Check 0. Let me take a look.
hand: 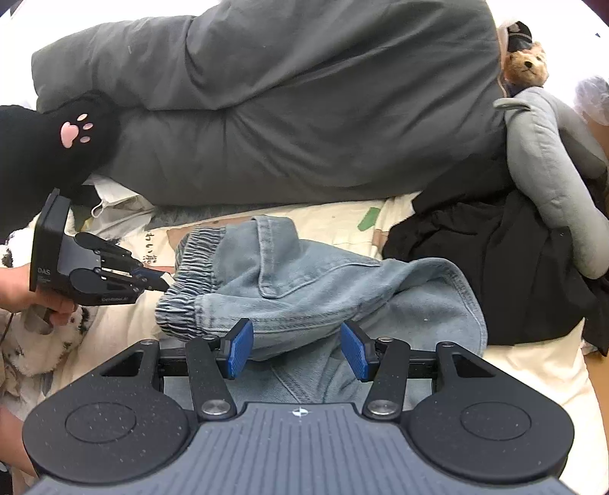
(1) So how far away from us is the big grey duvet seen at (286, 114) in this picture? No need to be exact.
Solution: 38 centimeters
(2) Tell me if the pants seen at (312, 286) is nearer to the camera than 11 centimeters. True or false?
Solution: false
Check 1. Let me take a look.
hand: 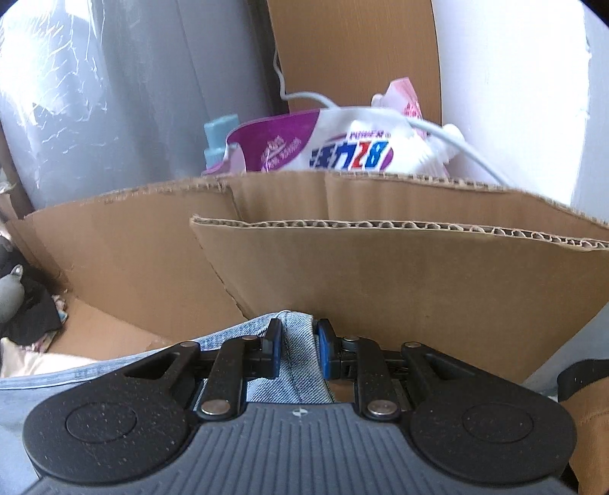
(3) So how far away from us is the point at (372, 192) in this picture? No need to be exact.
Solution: 15 centimeters
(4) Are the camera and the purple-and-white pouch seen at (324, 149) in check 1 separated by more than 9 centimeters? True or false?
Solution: true
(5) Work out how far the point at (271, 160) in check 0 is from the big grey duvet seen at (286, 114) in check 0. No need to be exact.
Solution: 8 centimeters
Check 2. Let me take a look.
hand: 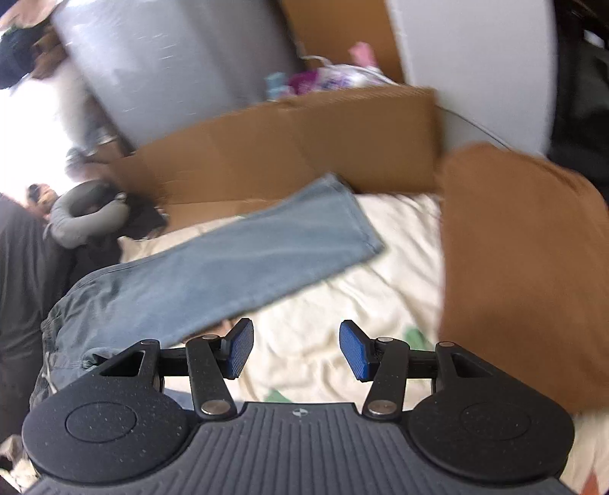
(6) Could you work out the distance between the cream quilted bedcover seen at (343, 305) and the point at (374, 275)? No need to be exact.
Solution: 6 centimeters
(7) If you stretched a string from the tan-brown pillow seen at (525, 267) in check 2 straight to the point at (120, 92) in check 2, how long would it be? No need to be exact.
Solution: 89 centimeters
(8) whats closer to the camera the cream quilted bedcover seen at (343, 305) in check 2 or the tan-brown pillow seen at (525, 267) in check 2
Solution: the tan-brown pillow
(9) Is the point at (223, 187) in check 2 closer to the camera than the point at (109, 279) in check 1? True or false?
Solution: false
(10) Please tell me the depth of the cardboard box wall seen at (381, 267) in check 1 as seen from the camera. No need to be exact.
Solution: 11 centimeters
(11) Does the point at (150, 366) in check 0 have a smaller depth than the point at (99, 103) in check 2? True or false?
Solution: true
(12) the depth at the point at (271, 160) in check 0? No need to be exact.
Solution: 43 centimeters
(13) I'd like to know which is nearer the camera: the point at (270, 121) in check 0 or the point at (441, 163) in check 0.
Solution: the point at (441, 163) in check 0
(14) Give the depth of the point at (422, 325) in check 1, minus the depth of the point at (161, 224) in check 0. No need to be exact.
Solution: -36 centimeters
